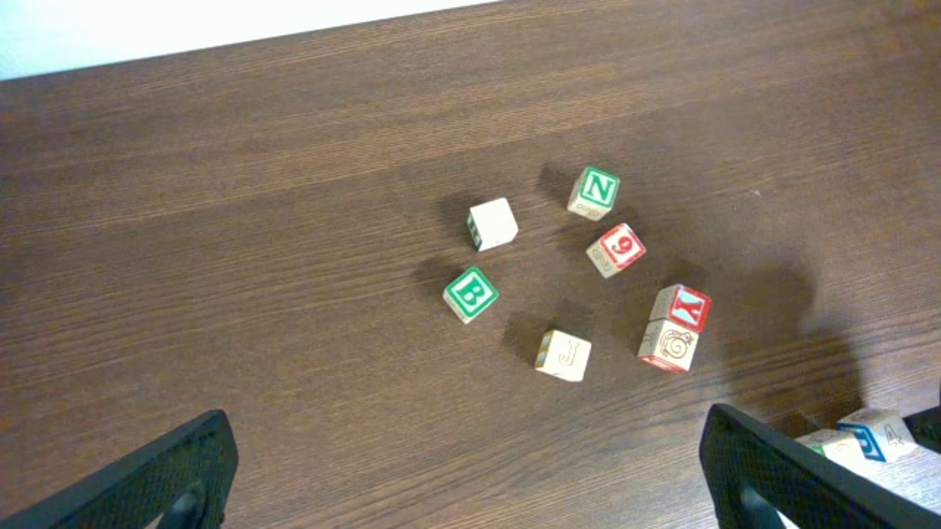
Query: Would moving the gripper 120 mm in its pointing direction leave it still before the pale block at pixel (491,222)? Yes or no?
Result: yes
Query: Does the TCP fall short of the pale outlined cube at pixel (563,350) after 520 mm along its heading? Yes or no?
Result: no
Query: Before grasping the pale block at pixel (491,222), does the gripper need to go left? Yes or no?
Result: no
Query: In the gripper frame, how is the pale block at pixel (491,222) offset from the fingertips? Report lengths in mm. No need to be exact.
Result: right: 15 mm / down: 64 mm / forward: 282 mm
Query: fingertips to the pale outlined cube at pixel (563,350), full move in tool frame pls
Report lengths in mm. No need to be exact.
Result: right: 68 mm / down: 143 mm / forward: 222 mm
